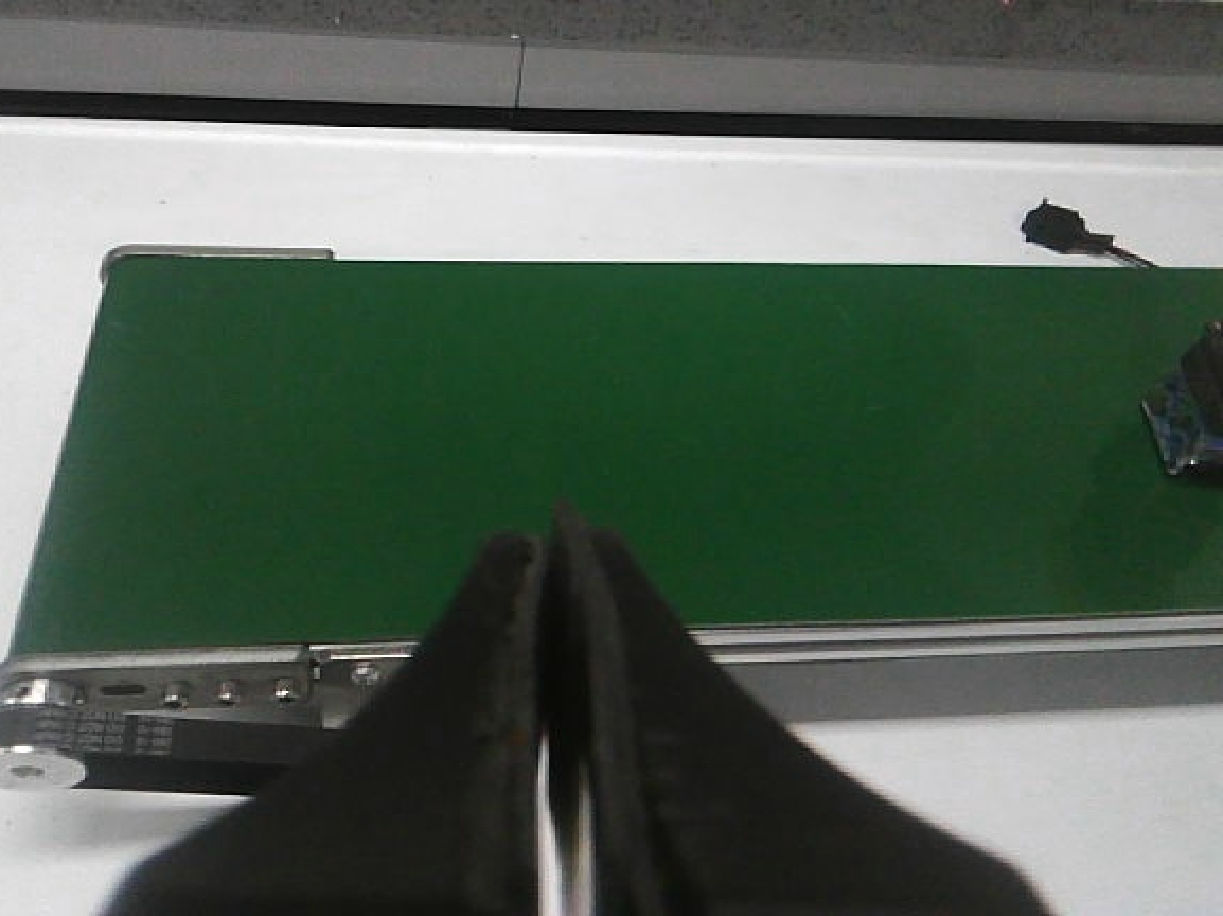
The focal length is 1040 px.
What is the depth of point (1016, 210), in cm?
55.3
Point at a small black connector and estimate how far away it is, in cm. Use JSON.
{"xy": [1067, 227], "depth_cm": 53.5}
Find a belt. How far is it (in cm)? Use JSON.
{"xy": [607, 427], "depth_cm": 34.6}
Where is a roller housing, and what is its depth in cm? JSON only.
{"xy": [140, 728], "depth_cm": 27.4}
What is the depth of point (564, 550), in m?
0.11
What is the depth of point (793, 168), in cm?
55.8
